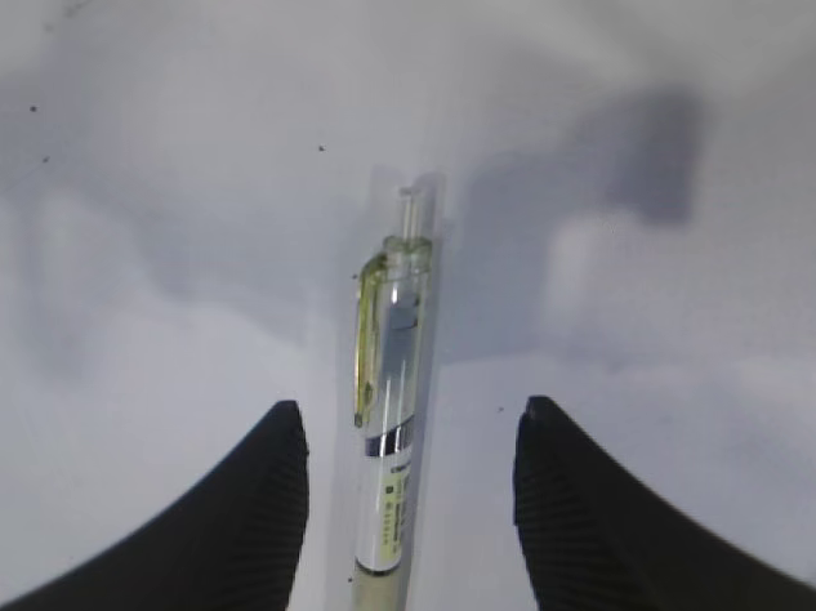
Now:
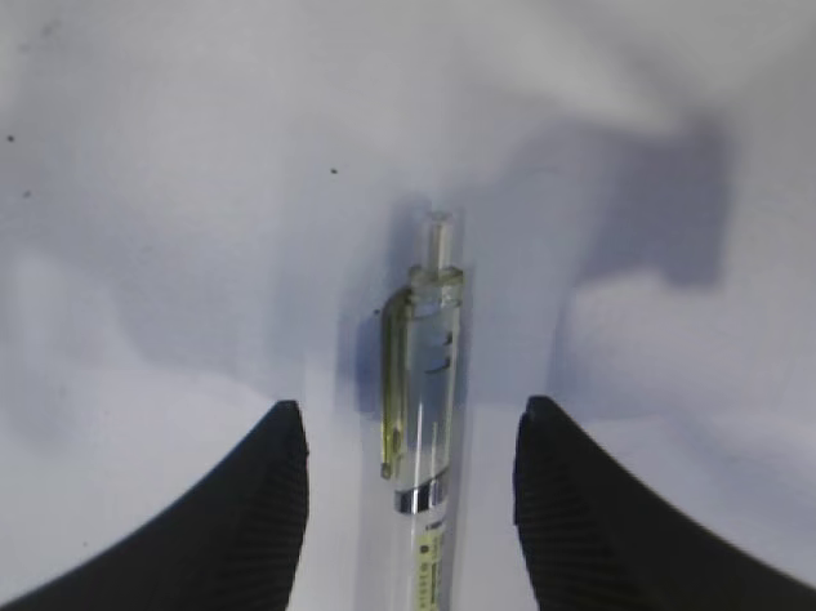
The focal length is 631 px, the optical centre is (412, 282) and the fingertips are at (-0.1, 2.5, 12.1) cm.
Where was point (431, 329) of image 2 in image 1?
[401, 291]
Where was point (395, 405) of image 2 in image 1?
[368, 360]
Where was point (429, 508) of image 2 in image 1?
[395, 452]
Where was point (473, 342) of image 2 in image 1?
[442, 300]
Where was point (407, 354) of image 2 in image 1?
[380, 313]
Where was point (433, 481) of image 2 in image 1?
[399, 428]
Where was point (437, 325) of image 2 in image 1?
[407, 288]
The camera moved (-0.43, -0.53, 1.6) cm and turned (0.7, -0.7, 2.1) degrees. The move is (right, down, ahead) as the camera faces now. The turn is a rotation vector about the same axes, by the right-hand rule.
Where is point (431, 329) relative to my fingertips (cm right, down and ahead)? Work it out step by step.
Match in image 1: (401, 291)
Lens distortion: small
Without the rotation = (401, 291) rotated by (-0.7, 0.7, -2.1) degrees = (409, 299)
Parallax in y = 299 - 329 = -30 px
Pixels from centre = 299 - 282 = 17 px
Depth = (focal length · move down - pixels from centre · move ahead) / parallax = (631 · (-0.53) - 17 · 1.6) / (-30) = (-334.43 - 27.2) / (-30) = -361.63 / (-30) = 12.1 cm
Right of the camera = (x - centre x) · depth / focal length = (431 - 412) · 12.1 / 631 = 0.4 cm
Down from the camera = (y - centre y) · depth / focal length = (329 - 282) · 12.1 / 631 = 0.9 cm
Offset = (right, down, depth) - fingertips = (0.4, 0.9, 12.1) - (-0.1, 2.5, 12.1) = (0.5, -1.6, 0.0) cm
If I closed now, would that point be between the fingertips? maybe
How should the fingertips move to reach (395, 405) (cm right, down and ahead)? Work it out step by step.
Match in image 1: (368, 360)
Lens distortion: small
Without the rotation = (368, 360) rotated by (-0.7, 0.7, -2.1) degrees = (379, 369)
Parallax in y = 369 - 405 = -36 px
Pixels from centre = 369 - 282 = 87 px
Depth = (focal length · move down - pixels from centre · move ahead) / parallax = (631 · (-0.53) - 87 · 1.6) / (-36) = (-334.43 - 139.2) / (-36) = -473.63 / (-36) = 13.2 cm
Right of the camera = (x - centre x) · depth / focal length = (395 - 412) · 13.2 / 631 = -0.4 cm
Down from the camera = (y - centre y) · depth / focal length = (405 - 282) · 13.2 / 631 = 2.6 cm
Offset = (right, down, depth) - fingertips = (-0.4, 2.6, 13.2) - (-0.1, 2.5, 12.1) = (-0.3, 0.1, 1.1) cm
If I closed now, would that point be between the fingertips? maybe
